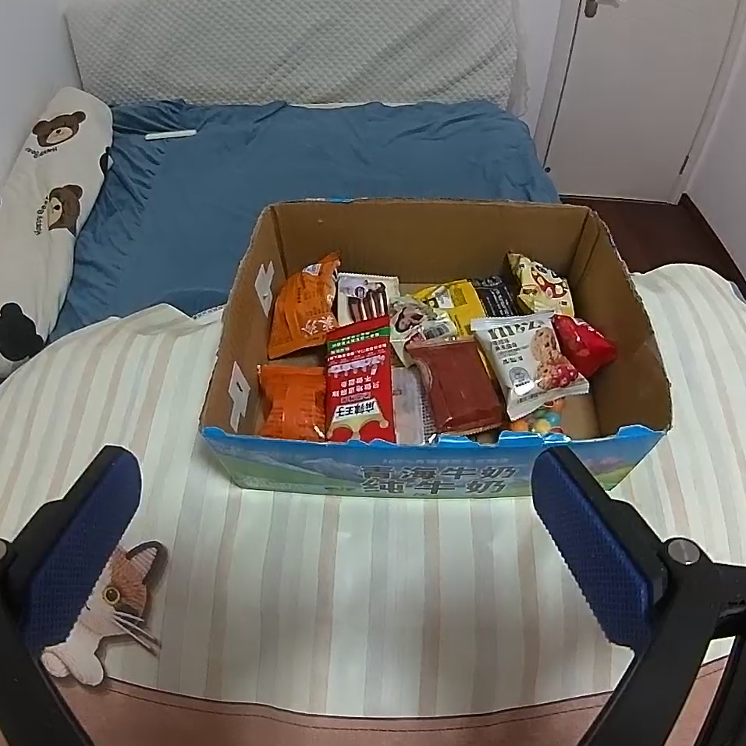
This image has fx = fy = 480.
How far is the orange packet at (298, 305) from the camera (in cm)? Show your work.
Physical size: about 5.6 cm
Endpoints: (274, 305), (334, 306)
Size in pixels = sqrt((334 - 274)^2 + (306 - 305)^2) = 60 px
Distance from the camera = focal length * physical size / size in pixels = 480 * 5.6 / 60 = 44.8 cm
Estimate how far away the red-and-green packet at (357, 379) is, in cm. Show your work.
Physical size: about 5.2 cm
Endpoints: (326, 380), (392, 379)
Size in pixels = sqrt((392 - 326)^2 + (380 - 379)^2) = 66 px
Distance from the camera = focal length * physical size / size in pixels = 480 * 5.2 / 66 = 37.8 cm
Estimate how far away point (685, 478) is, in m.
0.32
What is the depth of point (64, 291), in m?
0.91
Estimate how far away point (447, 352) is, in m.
0.38
